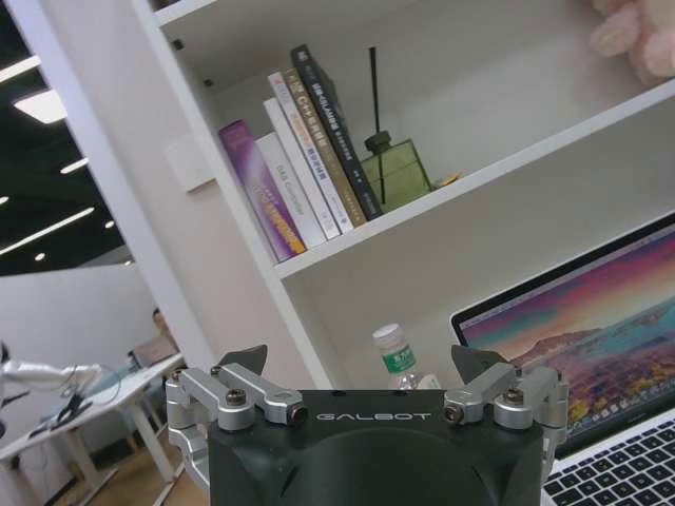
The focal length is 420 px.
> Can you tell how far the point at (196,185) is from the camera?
76.1 centimeters.
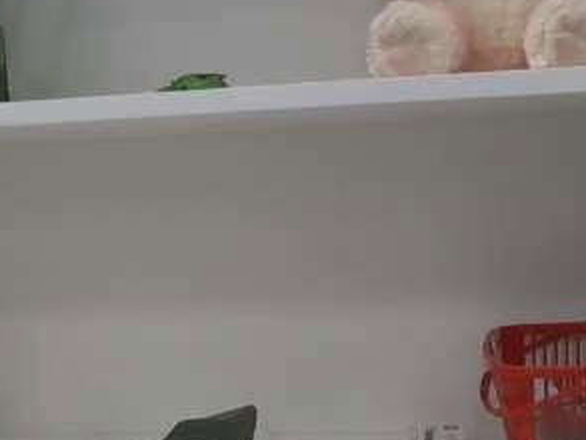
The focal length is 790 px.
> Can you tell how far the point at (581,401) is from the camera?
59.7 centimeters.
